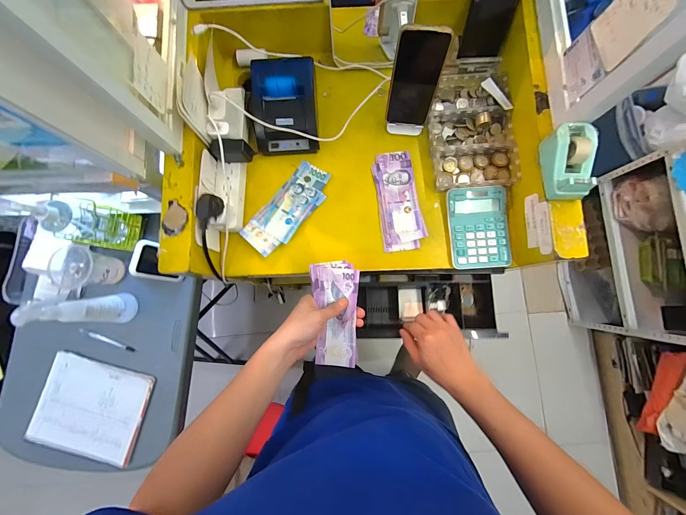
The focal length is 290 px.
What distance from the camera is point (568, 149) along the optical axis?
416mm

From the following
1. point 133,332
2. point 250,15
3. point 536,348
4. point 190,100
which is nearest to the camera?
point 190,100

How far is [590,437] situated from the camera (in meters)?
1.34

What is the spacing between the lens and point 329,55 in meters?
0.58

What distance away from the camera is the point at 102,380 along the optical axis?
691 millimetres

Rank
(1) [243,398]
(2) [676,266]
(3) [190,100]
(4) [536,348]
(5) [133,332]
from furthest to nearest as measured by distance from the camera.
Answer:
(4) [536,348]
(2) [676,266]
(5) [133,332]
(3) [190,100]
(1) [243,398]

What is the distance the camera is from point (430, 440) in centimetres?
34.1

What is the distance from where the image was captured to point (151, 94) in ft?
1.37

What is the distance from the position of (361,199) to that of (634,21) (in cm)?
40.8

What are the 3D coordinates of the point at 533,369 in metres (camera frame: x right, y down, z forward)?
(0.884, 0.520, 1.366)

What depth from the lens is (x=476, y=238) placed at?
525 mm

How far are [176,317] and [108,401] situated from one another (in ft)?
0.77

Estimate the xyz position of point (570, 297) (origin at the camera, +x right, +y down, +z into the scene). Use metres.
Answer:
(1.067, 0.187, 1.378)

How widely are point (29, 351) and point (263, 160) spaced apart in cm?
74.0

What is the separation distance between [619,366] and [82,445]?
183.7cm

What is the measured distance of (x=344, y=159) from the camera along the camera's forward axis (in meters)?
0.57

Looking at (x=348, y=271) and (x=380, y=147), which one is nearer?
(x=348, y=271)

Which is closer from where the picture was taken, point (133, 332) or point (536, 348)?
point (133, 332)

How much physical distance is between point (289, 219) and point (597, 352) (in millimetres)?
1587

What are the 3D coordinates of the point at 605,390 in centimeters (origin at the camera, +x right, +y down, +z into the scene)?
(117.8, 59.5, 131.9)

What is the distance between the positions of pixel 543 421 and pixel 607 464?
30.8cm

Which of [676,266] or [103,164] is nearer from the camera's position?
[103,164]

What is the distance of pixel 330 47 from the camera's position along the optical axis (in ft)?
1.86
